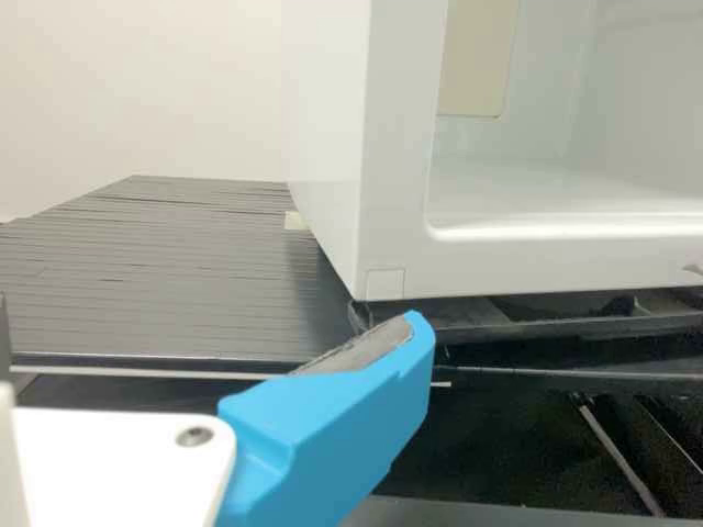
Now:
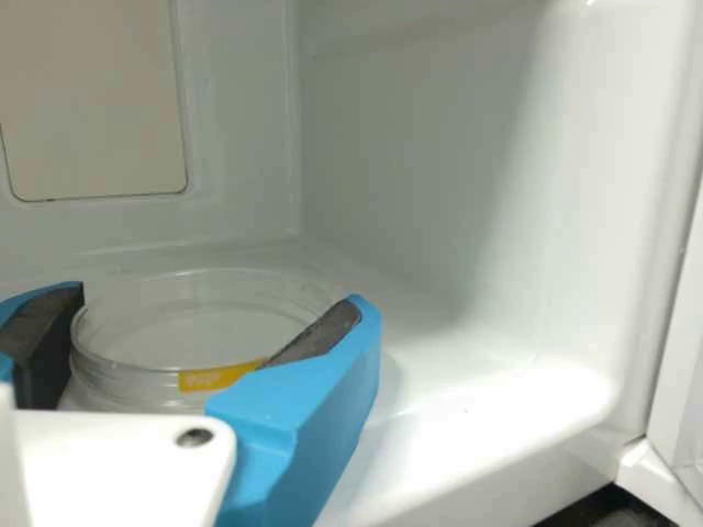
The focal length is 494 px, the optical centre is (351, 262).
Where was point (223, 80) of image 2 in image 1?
[543, 34]
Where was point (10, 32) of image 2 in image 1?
out of view
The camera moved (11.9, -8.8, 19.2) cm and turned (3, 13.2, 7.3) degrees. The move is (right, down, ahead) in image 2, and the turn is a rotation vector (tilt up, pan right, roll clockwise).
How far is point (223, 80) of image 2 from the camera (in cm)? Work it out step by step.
In image 1: (543, 34)
Lens distortion: small
Without the rotation = (543, 34) rotated by (-3, -13.2, -7.3) degrees = (392, 62)
Disparity in x = 392 - 223 = 169 px
Pixels from centre = 392 - 351 = 41 px
Depth = (focal length * move right - pixels from centre * move ahead) / disparity = (494 * 11.9 - 41 * 19.2) / 169 = (5878.6 - 787.2) / 169 = 5091.4 / 169 = 30.1 cm
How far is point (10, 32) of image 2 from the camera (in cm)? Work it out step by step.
In image 1: out of view, so can't triangulate
Depth ≈ 25.8 cm
